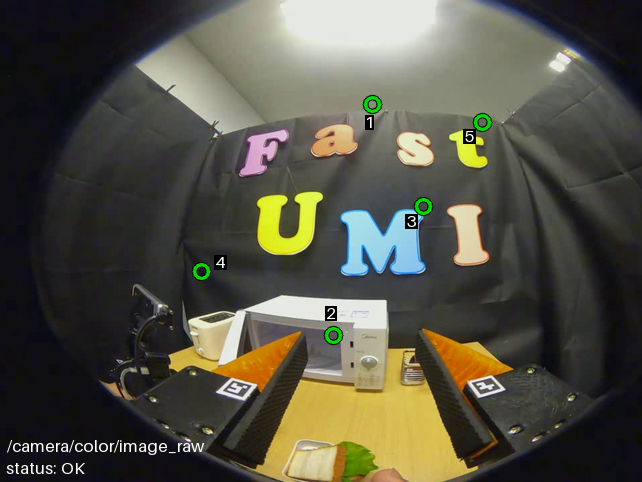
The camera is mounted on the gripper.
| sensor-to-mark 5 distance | 80.8 centimetres. |
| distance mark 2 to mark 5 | 145.0 centimetres. |
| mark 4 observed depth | 103.0 centimetres. |
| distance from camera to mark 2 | 59.7 centimetres. |
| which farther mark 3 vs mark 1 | Mark 1. |
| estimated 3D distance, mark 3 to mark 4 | 115.9 centimetres. |
